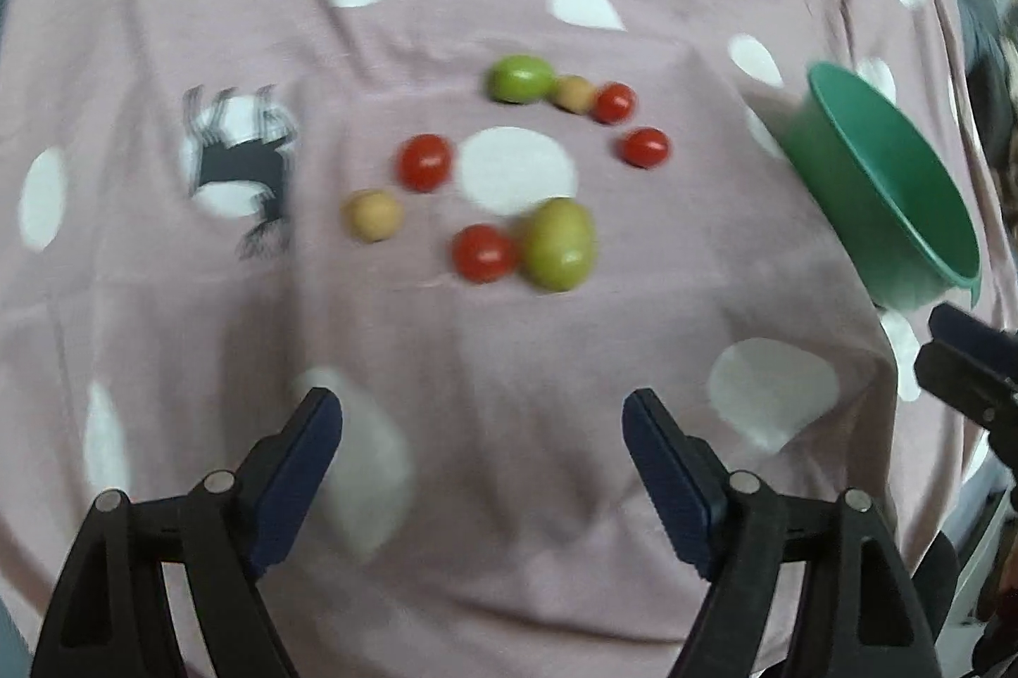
Q1. How wide is the small yellow fruit at (x=374, y=213), for grasping purposes?
(1) 14 millimeters
(2) 3 millimeters
(3) 27 millimeters
(4) 7 millimeters
A1. (3) 27 millimeters

Q2. Hey, how wide's the green fruit at (x=557, y=245)?
(1) 154 millimeters
(2) 34 millimeters
(3) 72 millimeters
(4) 327 millimeters
A2. (2) 34 millimeters

Q3. Out of the green fruit at (x=557, y=245) and the pink spotted cloth at (x=484, y=572), which is closer in?
(1) the pink spotted cloth
(2) the green fruit
A3. (1) the pink spotted cloth

Q4. Where along the depth axis is the small yellow fruit at (x=374, y=213), counting from the camera?
(1) 41 millimeters
(2) 90 millimeters
(3) 198 millimeters
A4. (3) 198 millimeters

